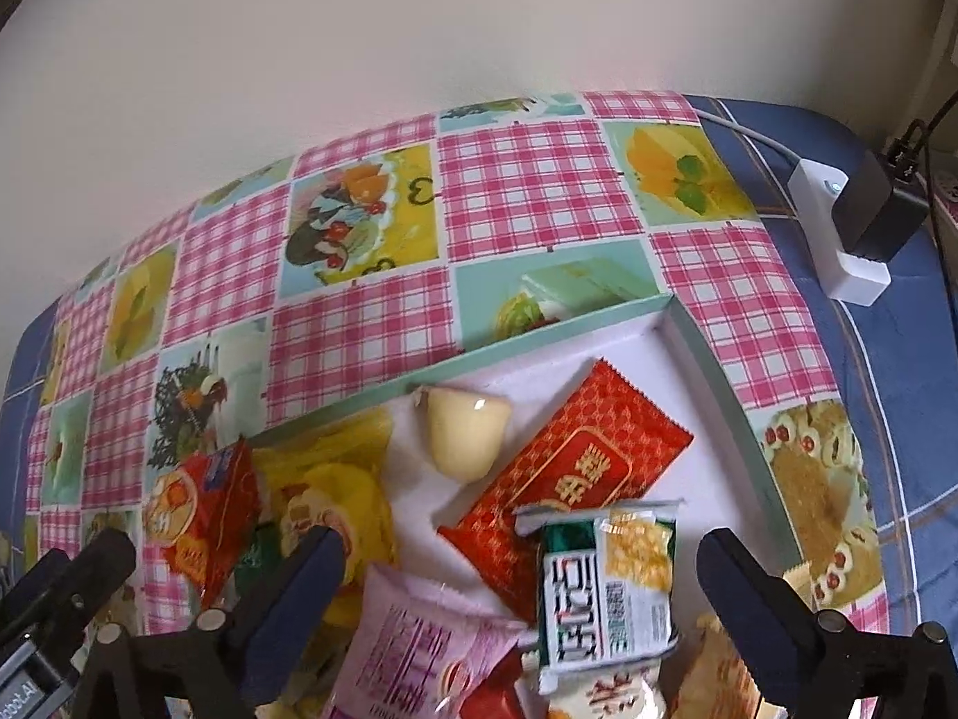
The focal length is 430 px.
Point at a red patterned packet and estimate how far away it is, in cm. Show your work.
Position in the image: (608, 443)
Edge pixels: (483, 578), (643, 394)
Apparent size = sqrt((643 - 483)**2 + (578 - 394)**2) = 244 px
True size ~ 11.7 cm
Distance from the camera = focal length * true size / apparent size = 430 * 11.7 / 244 = 20.6 cm
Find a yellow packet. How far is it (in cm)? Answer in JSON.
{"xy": [319, 477], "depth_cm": 16.3}
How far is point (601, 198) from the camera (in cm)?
26.1
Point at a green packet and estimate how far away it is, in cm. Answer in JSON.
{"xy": [608, 562], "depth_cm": 14.8}
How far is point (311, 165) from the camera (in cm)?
28.9
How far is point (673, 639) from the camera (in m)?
0.140
